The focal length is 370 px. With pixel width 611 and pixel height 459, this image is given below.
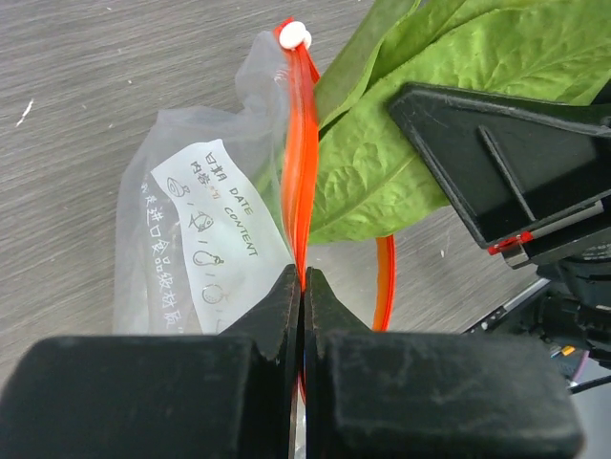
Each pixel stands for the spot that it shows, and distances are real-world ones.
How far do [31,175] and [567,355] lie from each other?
642 millimetres

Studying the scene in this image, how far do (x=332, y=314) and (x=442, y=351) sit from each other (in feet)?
0.205

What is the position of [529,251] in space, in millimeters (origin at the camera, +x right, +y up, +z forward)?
(100, -9, 166)

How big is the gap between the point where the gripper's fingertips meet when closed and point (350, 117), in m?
0.064

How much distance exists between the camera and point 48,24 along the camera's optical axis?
0.300 metres

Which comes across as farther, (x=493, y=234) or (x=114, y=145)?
(x=114, y=145)

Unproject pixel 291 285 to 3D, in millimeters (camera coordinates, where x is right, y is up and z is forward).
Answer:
(-5, -18, 121)

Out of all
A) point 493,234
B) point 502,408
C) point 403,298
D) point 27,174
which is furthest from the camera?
point 403,298

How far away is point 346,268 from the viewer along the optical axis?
0.386 metres

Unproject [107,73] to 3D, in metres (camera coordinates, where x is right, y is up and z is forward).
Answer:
(-0.168, 0.134, 0.314)

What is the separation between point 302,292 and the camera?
0.121 meters

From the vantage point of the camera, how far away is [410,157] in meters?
0.154

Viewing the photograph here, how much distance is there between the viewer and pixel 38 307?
0.292m

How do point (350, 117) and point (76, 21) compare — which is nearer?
point (350, 117)

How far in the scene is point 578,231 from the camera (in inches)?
6.20

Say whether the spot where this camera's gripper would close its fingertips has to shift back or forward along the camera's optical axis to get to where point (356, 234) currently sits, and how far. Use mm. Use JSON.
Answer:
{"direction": "forward", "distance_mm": 31}

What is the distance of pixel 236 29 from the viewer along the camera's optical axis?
354 millimetres

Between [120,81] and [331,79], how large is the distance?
248 mm

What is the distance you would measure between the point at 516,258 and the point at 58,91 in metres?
0.348

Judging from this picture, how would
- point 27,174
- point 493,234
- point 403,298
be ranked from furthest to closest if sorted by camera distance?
1. point 403,298
2. point 27,174
3. point 493,234

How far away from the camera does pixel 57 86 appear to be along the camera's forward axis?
0.989 ft

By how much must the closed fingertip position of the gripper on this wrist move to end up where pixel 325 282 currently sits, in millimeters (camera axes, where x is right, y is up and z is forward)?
(9, 0, -24)

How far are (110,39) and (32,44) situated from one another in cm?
5.7

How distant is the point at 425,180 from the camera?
6.37 inches

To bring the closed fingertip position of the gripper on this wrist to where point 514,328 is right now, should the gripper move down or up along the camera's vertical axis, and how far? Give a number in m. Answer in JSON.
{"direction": "down", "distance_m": 0.101}

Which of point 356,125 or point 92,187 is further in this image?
point 92,187
